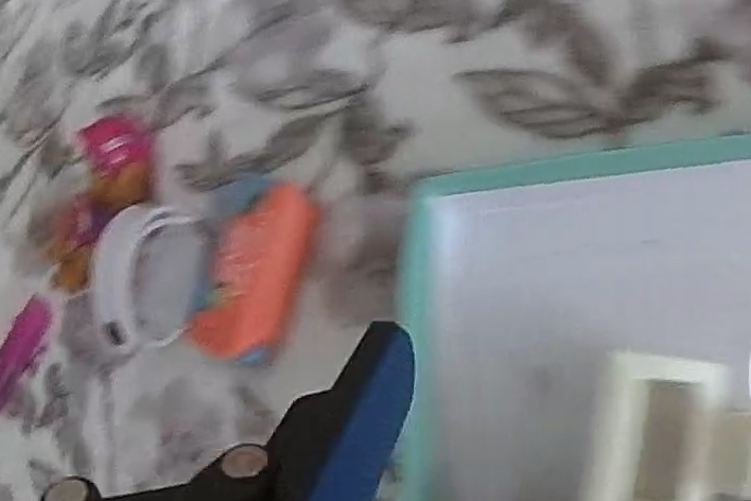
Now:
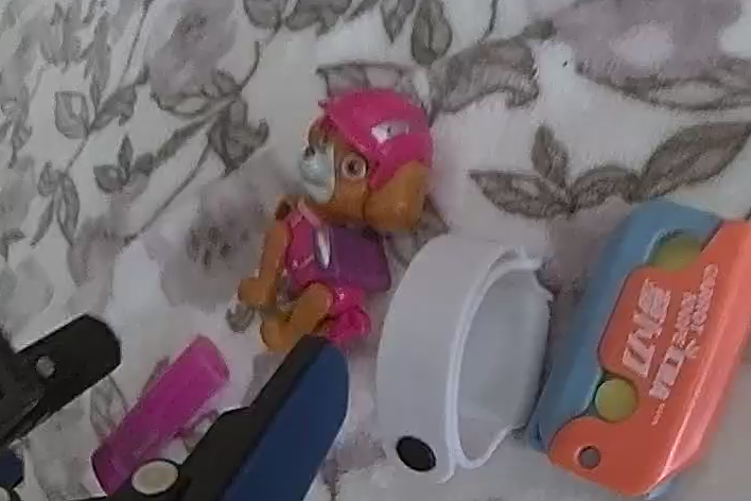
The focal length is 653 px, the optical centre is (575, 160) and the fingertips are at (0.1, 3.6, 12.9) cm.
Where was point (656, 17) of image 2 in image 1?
[282, 46]
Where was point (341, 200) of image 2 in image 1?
[94, 190]
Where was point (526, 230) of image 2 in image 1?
[198, 200]
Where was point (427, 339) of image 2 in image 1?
[110, 267]
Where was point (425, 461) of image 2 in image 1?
[117, 339]
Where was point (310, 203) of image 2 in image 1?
[79, 195]
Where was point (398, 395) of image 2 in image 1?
[99, 297]
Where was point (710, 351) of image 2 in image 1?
[268, 267]
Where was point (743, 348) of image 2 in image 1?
[292, 265]
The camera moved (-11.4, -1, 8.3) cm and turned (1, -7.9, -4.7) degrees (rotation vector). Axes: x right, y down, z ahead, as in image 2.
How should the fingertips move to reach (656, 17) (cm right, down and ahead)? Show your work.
Same point in image 1: (282, 46)
Lens distortion: too large to triangulate
Depth by eye ≈ 20.2 cm
Right of the camera = (x − centre x) × depth / focal length = (656 − 575) × 20.2 / 653 = 2.5 cm
Down from the camera = (y − centre y) × depth / focal length = (17 − 160) × 20.2 / 653 = -4.4 cm
From the fingertips = (right, down, depth) − fingertips = (2.5, -4.4, 20.2) − (0.1, 3.6, 12.9) = (2.4, -8.0, 7.3) cm
Would the fingertips close on that exact spot? no
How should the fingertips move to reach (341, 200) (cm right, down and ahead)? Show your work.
Same point in image 1: (94, 190)
Lens distortion: too large to triangulate
Depth by eye ≈ 17.5 cm
Right of the camera ≈ -6.6 cm
Down from the camera ≈ 1.1 cm
From the fingertips = (right, down, depth) − fingertips = (-6.6, 1.1, 17.5) − (0.1, 3.6, 12.9) = (-6.7, -2.5, 4.6) cm
Would the fingertips close on that exact spot? no
